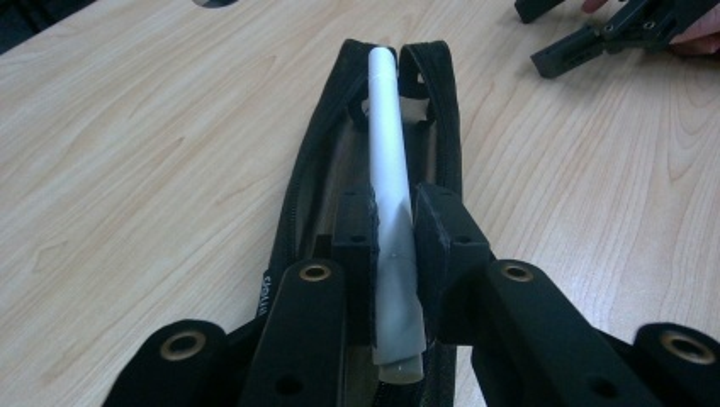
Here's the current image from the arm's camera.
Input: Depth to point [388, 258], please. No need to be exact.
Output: It's 0.10 m away.
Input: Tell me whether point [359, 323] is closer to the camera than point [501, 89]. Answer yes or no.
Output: yes
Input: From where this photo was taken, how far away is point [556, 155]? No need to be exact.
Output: Roughly 0.24 m.
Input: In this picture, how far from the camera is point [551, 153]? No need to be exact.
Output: Roughly 0.24 m from the viewpoint.
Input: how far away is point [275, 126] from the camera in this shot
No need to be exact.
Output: It's roughly 0.26 m from the lens.
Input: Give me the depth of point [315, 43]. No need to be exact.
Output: 0.30 m or so.
